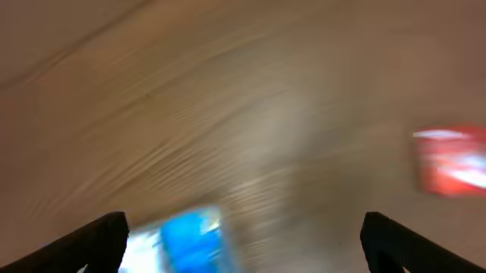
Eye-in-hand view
[INFO] the blue box at pixel [190, 239] forward separation from the jaw tips along the tool axis: 19 cm
[INFO] lateral move to align with the blue box at pixel [190, 239]: 7 cm left
